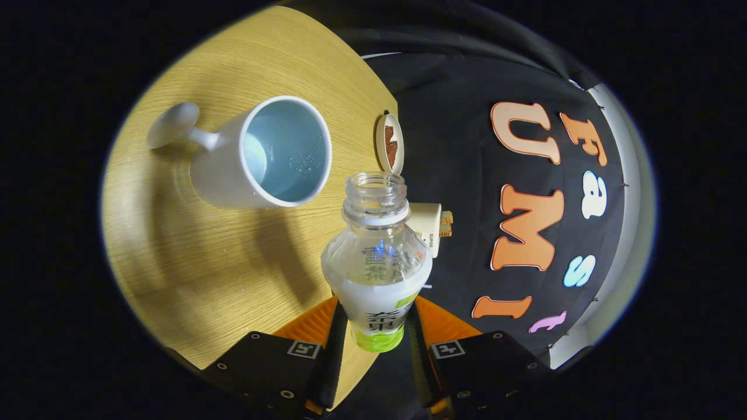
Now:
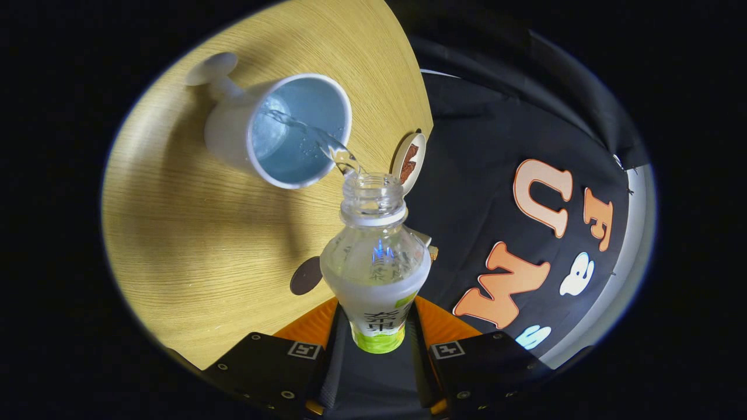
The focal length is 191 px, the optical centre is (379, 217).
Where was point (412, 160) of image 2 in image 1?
[392, 140]
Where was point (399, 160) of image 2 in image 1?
[381, 145]
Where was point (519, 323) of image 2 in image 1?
[559, 260]
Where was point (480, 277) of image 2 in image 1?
[501, 225]
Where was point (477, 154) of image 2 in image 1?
[447, 114]
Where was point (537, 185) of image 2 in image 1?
[515, 123]
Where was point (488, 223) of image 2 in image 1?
[486, 172]
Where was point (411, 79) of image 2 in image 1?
[358, 69]
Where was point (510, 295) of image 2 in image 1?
[538, 233]
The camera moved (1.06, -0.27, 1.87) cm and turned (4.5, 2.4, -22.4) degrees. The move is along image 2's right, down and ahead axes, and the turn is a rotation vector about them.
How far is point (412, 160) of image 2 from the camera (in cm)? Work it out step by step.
Match in image 1: (392, 140)
Lens distortion: too large to triangulate
Depth ≈ 51.4 cm
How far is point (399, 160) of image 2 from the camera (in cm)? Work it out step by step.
Match in image 1: (381, 145)
Lens distortion: too large to triangulate
Depth ≈ 43.5 cm
